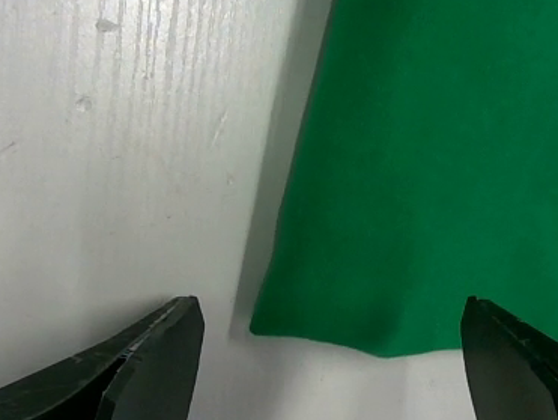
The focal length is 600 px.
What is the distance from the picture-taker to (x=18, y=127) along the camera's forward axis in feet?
0.41

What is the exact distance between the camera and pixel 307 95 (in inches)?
6.34

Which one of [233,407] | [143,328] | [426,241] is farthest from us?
[426,241]

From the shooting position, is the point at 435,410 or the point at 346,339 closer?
the point at 346,339

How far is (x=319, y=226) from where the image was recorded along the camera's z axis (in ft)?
0.53

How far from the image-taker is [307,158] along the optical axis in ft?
0.52

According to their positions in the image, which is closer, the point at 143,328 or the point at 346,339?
the point at 143,328

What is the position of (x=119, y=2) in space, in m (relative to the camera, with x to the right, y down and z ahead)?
(-0.034, -0.045, 0.132)

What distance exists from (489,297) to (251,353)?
9.2 centimetres

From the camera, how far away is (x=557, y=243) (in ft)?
0.72

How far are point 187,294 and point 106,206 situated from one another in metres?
0.03

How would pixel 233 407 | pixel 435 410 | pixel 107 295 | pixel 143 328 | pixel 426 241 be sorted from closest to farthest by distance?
pixel 143 328 → pixel 107 295 → pixel 233 407 → pixel 426 241 → pixel 435 410

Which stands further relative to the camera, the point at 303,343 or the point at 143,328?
the point at 303,343

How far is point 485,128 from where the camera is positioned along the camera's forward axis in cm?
18.6

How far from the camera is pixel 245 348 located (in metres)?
0.16

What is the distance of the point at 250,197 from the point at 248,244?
0.01 metres

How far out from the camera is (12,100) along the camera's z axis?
0.407ft

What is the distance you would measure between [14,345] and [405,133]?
0.11m

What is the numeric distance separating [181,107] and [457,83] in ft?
0.27

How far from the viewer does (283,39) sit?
0.15 metres

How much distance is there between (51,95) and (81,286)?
0.138 feet

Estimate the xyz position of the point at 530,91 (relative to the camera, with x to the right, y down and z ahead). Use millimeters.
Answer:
(84, -40, 192)

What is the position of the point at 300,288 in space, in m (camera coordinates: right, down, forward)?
(0.006, 0.021, 0.162)
